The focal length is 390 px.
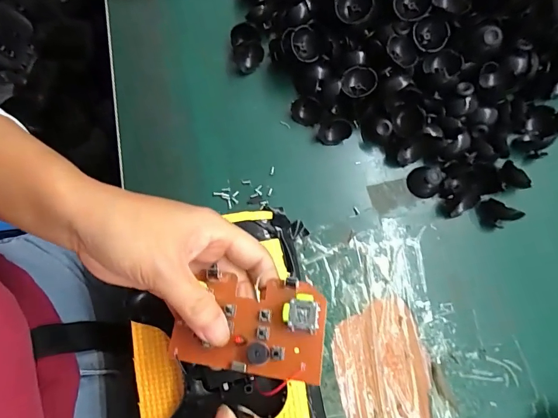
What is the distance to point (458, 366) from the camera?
1.024 feet

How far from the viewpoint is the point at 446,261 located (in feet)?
1.083

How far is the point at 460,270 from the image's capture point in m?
0.330

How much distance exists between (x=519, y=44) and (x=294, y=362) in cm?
29.5

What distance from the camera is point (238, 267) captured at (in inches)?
9.77

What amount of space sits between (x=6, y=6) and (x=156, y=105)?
28.82 inches

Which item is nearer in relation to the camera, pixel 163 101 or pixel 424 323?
pixel 424 323

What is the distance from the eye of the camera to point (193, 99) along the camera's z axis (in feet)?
1.162

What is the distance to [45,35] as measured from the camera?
74.8 centimetres

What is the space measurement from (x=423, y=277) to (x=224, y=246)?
0.177 meters

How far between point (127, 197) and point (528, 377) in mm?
323

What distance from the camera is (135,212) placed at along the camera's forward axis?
0.208 meters

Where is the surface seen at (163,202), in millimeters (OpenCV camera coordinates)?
(-68, -4, 221)

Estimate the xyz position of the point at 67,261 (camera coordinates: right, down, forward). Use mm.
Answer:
(-255, 63, 444)

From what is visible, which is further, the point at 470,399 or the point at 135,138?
the point at 135,138

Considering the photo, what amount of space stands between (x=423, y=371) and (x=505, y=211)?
14.1 centimetres

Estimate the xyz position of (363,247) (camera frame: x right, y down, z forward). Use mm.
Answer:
(68, 32, 324)

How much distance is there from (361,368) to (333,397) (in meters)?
0.031

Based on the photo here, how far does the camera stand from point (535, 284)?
33.3cm

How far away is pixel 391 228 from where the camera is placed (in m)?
0.328

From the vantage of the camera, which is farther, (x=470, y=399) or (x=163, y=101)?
(x=163, y=101)
